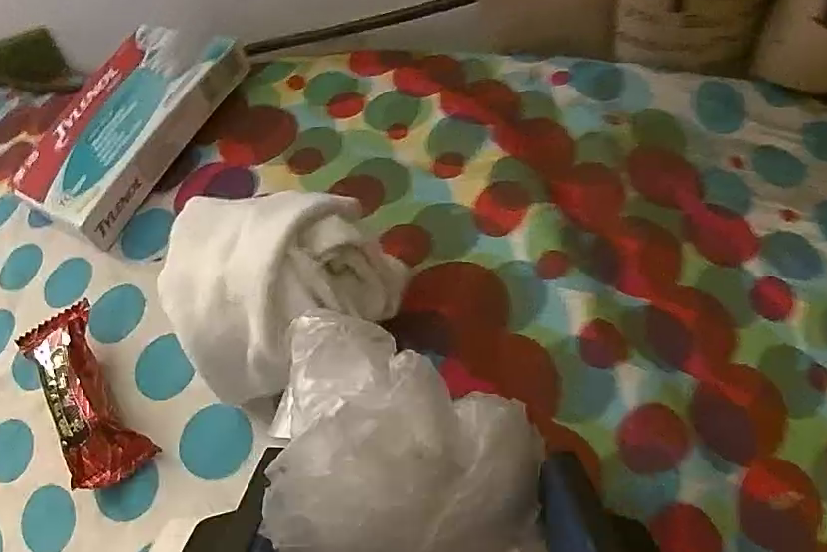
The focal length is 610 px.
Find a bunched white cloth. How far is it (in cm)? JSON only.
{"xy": [245, 280], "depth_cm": 13.9}
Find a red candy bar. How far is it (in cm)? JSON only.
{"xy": [85, 410], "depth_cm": 16.0}
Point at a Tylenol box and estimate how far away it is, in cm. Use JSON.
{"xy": [135, 131], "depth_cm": 21.8}
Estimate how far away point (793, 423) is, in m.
0.150
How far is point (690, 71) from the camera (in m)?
0.221
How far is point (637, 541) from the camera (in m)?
0.088
